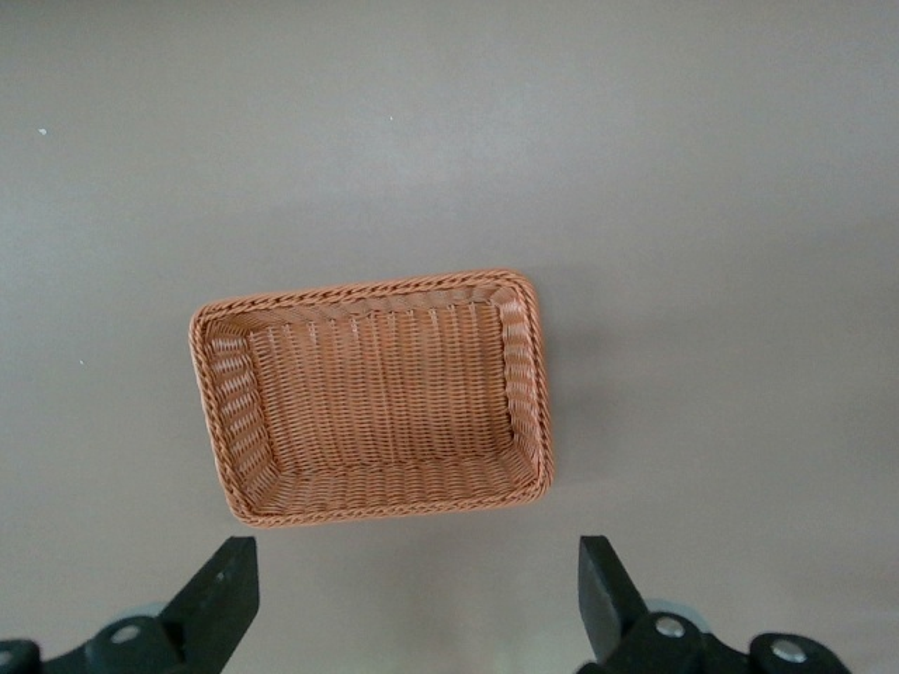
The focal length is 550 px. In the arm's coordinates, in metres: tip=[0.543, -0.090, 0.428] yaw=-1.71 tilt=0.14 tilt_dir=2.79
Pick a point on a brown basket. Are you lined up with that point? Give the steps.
Brown basket: at (385, 399)
Spot straight below the gripper: (455, 312)
Error right in the image ≈ -0.079 m
Error up in the image ≈ -0.096 m
Image right, in the arm's axes = (cos(yaw), sin(yaw)) = (cos(-1.71), sin(-1.71)) = (-0.139, -0.990)
Image up, in the arm's axes = (-sin(yaw), cos(yaw)) = (0.990, -0.139)
Move = error right × image right + error up × image up = -0.079 × (-0.139, -0.990) + (-0.096) × (0.990, -0.139) = (-0.084, 0.092) m
Target = tip + move = (0.543, -0.090) + (-0.084, 0.092) = (0.459, 0.002) m
Distance to move = √((-0.084)² + 0.092²) = 0.125 m
Lined up (within 0.02 m)? 0.125 ≥ 0.02, so no
